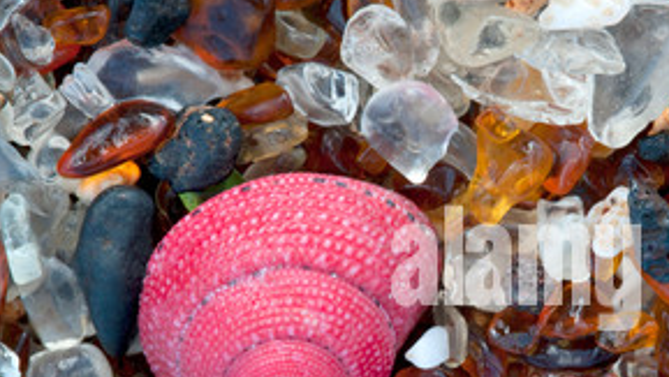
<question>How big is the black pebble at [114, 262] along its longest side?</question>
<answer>11 millimeters.</answer>
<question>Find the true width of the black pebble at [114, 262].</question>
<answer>5 millimeters.</answer>
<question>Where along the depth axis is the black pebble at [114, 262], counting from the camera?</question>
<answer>111 millimeters.</answer>
